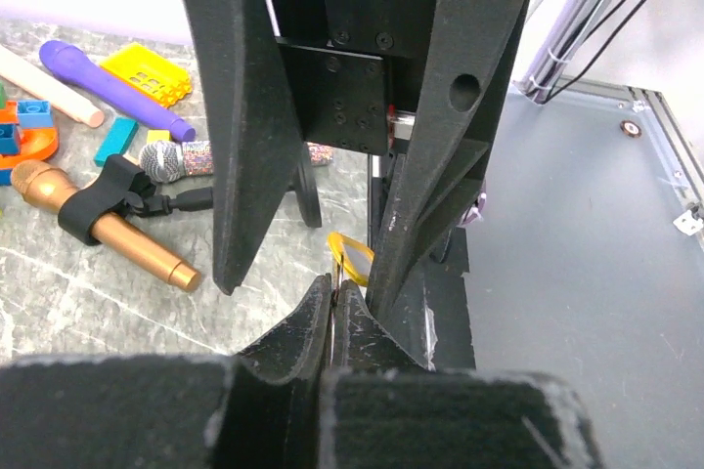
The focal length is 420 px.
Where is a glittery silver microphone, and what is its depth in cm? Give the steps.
Position in the image: (172, 160)
Opposite edges: (176, 143), (176, 180)
Size in pixels = 180 - 143 = 37 px
Physical size ≈ 4.3 cm
Distance from the camera = focal length * physical size / size in pixels = 420 * 4.3 / 37 = 48.8 cm
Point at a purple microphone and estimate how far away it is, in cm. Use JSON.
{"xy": [66, 61], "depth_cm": 54.6}
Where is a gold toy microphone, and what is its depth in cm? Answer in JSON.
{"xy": [42, 183], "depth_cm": 44.2}
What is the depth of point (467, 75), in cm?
11.0
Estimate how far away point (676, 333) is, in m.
0.53
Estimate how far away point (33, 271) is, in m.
0.43
